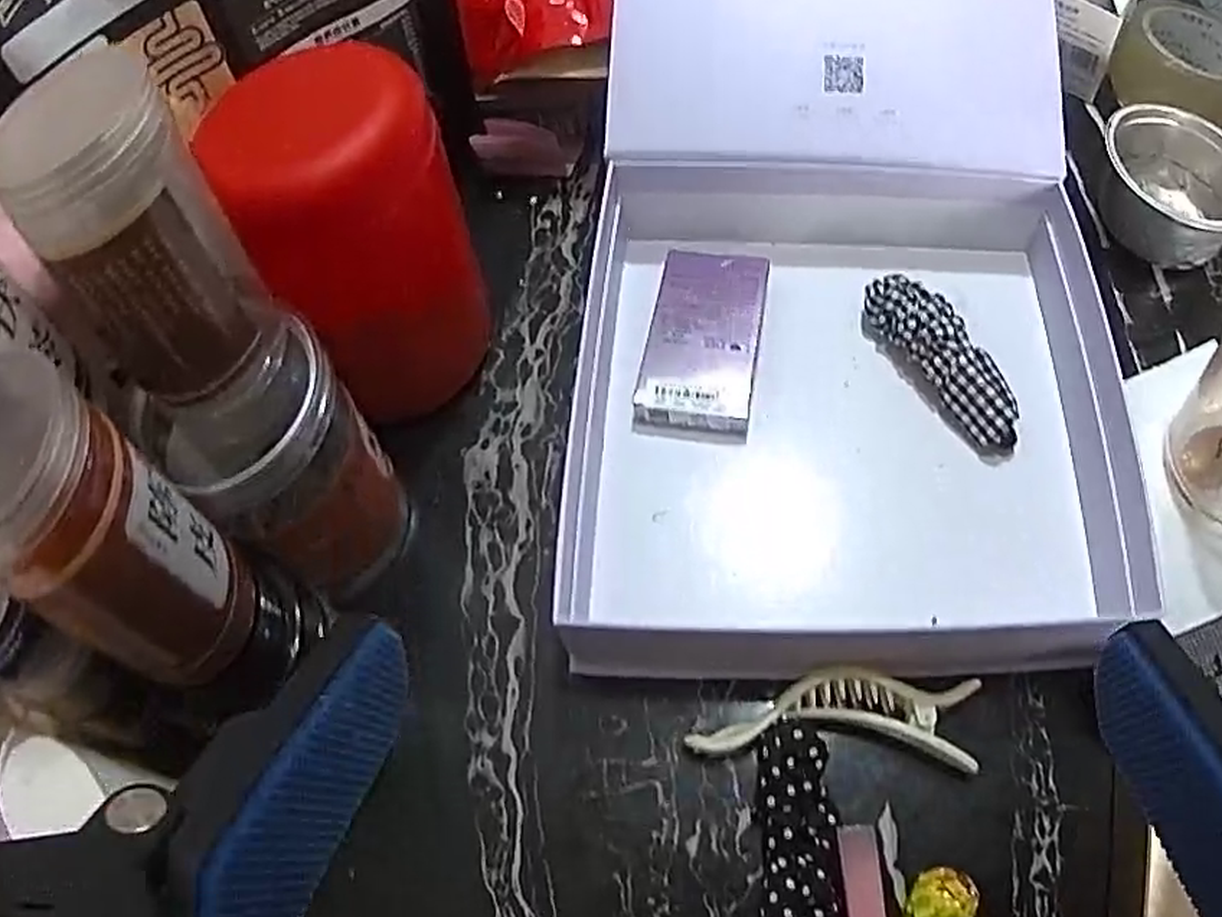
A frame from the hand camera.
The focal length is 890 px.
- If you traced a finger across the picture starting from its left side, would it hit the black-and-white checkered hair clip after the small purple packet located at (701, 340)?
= yes
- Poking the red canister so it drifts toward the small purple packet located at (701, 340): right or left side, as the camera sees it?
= left
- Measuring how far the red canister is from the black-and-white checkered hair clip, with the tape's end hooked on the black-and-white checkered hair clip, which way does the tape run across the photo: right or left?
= left
